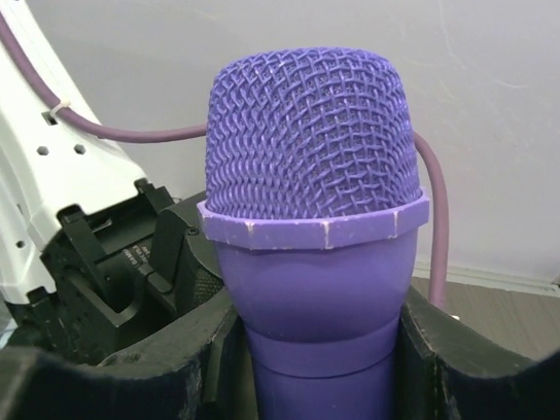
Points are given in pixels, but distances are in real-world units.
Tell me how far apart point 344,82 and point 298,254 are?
0.032m

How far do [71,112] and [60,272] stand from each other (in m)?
0.091

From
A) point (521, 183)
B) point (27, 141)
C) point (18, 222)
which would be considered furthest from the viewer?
point (521, 183)

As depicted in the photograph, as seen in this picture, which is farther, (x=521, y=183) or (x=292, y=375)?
(x=521, y=183)

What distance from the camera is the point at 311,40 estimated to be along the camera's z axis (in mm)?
551

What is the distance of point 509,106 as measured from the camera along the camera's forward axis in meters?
0.588

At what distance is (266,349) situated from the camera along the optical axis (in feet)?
0.315

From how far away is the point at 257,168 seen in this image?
83 millimetres

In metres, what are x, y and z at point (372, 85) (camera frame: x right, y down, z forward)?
(0.017, -0.023, 0.081)

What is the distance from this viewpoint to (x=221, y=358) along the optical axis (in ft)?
0.298

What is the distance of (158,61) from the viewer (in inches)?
22.80

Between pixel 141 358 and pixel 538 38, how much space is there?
0.623 m

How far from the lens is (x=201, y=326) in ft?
0.310

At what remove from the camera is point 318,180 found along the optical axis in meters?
0.081

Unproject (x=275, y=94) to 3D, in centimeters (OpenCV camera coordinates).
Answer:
(-0.1, -2.1, 8.1)

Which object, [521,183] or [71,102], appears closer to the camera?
[71,102]

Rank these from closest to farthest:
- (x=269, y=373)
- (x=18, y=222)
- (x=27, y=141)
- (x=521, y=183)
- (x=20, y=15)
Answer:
(x=269, y=373), (x=27, y=141), (x=20, y=15), (x=18, y=222), (x=521, y=183)

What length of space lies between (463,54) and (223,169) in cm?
55.8

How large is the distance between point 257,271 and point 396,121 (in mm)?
39

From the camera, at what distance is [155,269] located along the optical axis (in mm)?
232

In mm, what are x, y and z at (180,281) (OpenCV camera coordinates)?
(-45, 33, 211)

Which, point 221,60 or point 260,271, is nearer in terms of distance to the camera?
point 260,271

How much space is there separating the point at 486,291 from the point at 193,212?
63.2cm
